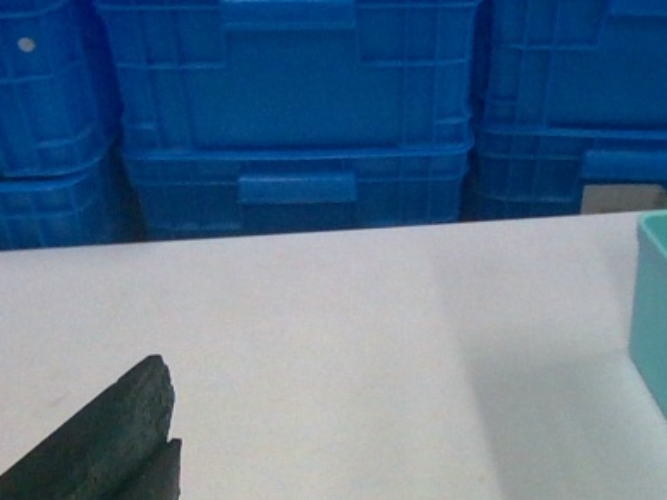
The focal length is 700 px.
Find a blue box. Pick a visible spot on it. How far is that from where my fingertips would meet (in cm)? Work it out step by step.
Where the fingertips would meet: at (462, 365), depth ≈ 10.0 cm
Blue box: at (344, 54), depth ≈ 57.0 cm
Ahead = object depth - fingertip depth = 57.0 - 10.0 = 47.0 cm
Right of the fingertips ≈ -5.5 cm
Down from the fingertips ≈ -14.9 cm
Straight-line distance = sqrt(ahead^2 + right^2 + down^2) = sqrt(47.0^2 + (-5.5)^2 + (-14.9)^2) = 49.6 cm
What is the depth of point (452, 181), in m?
0.64
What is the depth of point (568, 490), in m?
0.37
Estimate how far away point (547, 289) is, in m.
0.53
